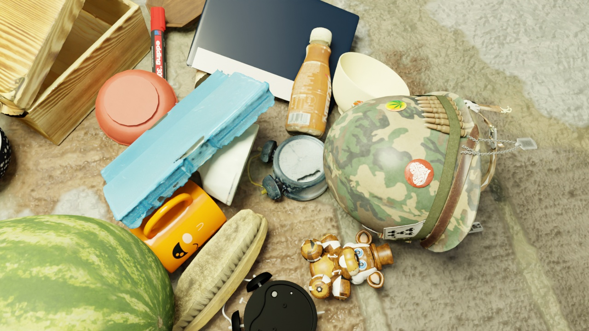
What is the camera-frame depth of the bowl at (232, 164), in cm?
56.6
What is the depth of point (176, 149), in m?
0.531
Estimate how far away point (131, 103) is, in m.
0.610
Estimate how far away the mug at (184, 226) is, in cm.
53.2
